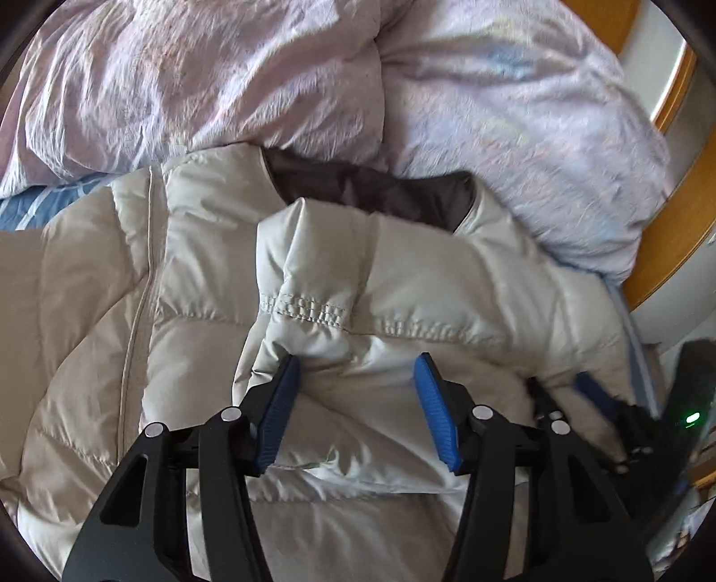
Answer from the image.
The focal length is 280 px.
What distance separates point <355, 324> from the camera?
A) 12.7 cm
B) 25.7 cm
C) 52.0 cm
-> A
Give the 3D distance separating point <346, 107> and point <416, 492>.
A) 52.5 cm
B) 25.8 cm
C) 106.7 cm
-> B
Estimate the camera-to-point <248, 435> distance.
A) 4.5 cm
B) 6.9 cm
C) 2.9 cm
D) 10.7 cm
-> B
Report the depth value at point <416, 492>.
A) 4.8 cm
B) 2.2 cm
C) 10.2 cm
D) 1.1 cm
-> C
